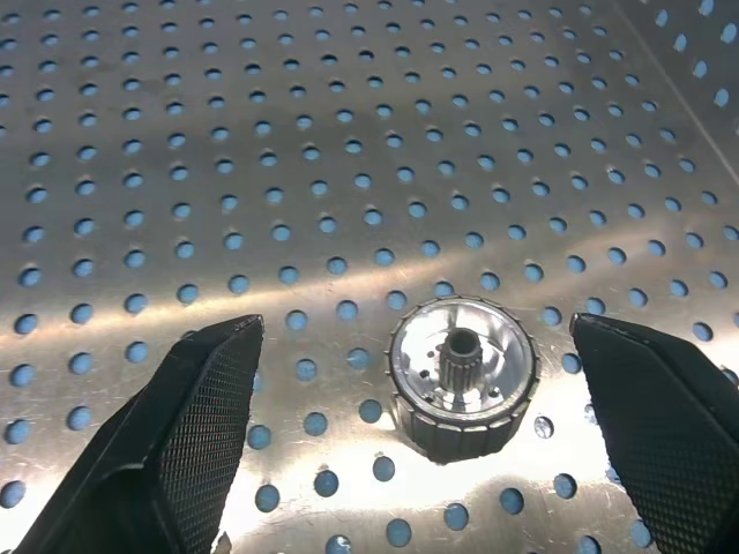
point (32, 35) distance to camera - 25 cm
spatial distance point (23, 30) to point (676, 323) - 37 cm
point (23, 30) distance from viewpoint - 25 cm
point (589, 166) distance from viewpoint - 22 cm
distance from camera to point (382, 487) - 16 cm
point (676, 323) depth value - 19 cm
camera depth of point (42, 367) - 17 cm
